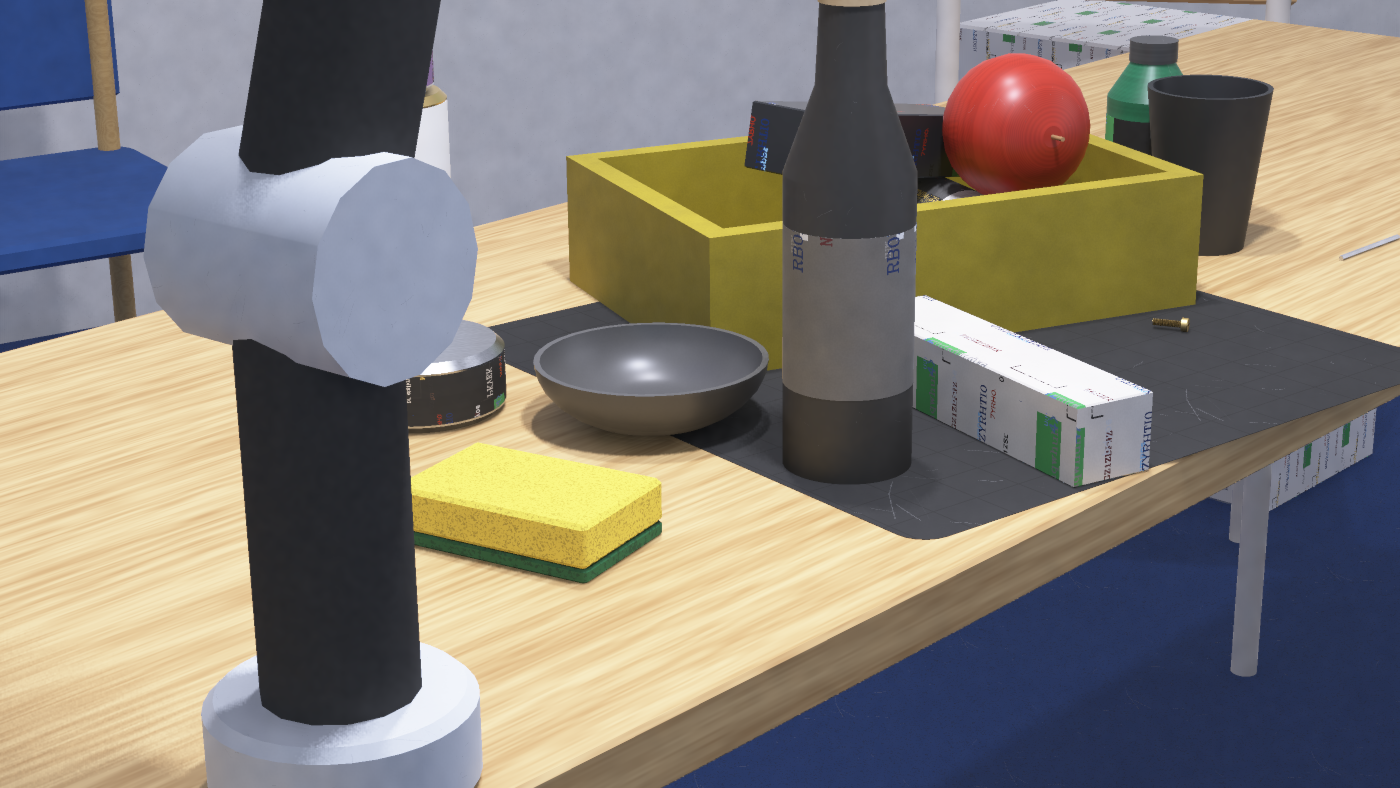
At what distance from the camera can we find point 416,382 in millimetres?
1110

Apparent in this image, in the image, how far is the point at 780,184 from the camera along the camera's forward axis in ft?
4.56

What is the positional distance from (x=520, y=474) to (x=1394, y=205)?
2.479 feet

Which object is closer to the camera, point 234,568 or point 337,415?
point 337,415

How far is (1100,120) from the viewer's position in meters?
1.76

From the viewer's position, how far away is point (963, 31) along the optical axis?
3102mm

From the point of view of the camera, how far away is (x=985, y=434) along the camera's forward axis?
3.602 feet

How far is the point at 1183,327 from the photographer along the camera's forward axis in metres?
1.26

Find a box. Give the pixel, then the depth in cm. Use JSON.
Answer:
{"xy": [1028, 398], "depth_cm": 106.3}

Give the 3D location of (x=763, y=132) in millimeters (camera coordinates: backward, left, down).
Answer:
(-1256, -34, -141)

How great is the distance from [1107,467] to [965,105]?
1.021ft

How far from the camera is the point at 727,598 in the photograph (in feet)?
3.07

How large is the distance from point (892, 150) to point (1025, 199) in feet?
0.80

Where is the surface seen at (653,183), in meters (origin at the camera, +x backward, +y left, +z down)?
(-1.355, 0.027, -0.123)

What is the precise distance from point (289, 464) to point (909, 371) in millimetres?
394

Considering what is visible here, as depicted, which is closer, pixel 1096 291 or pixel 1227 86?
pixel 1096 291

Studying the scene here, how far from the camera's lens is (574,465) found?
100.8cm
